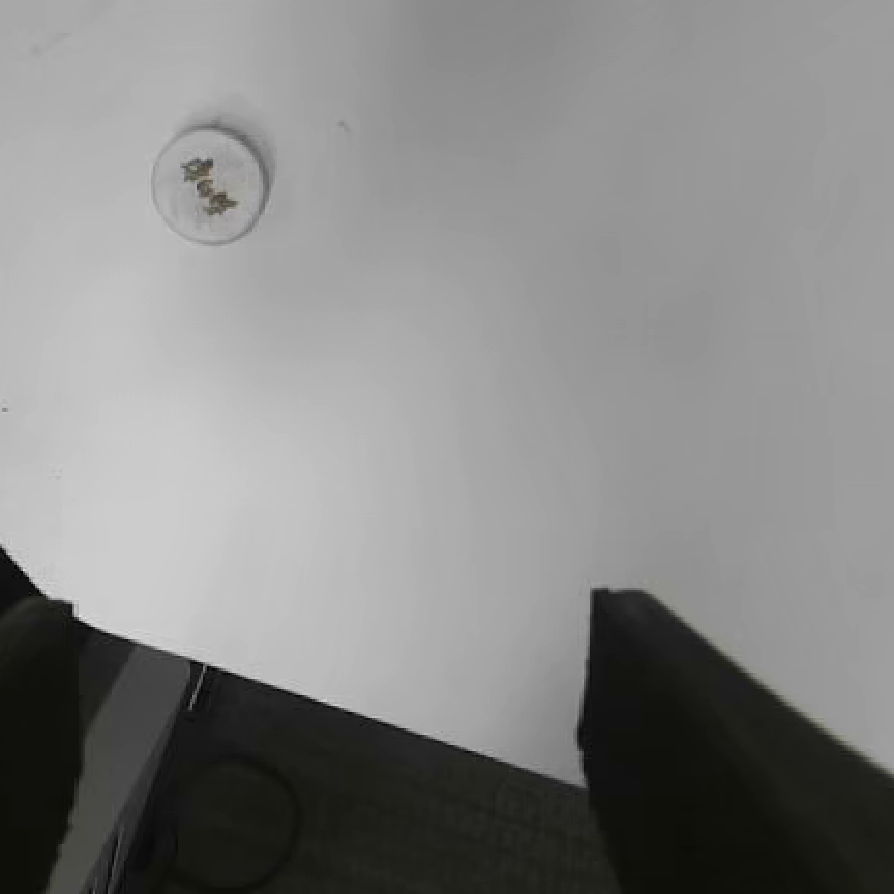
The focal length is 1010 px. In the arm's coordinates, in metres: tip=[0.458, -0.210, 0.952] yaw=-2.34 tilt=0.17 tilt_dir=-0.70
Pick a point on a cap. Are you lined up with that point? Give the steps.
Cap: pixel (212, 187)
Where the gripper would land: (334, 397)
Error right in the picture ≈ -0.031 m
Error up in the picture ≈ 0.056 m
Picture right, in the arm's axes = (cos(yaw), sin(yaw)) = (cos(-2.34), sin(-2.34)) = (-0.696, -0.718)
Picture up, in the arm's axes = (-sin(yaw), cos(yaw)) = (0.718, -0.696)
Move = error right · picture right + error up · picture up = -0.031 · (-0.696, -0.718) + 0.056 · (0.718, -0.696) = (0.062, -0.017) m
Target = tip + move = (0.458, -0.210) + (0.062, -0.017) = (0.520, -0.227) m
Distance to move = √(0.062² + (-0.017)²) = 0.064 m
Lined up (within 0.02 m)? 0.064 ≥ 0.02, so no
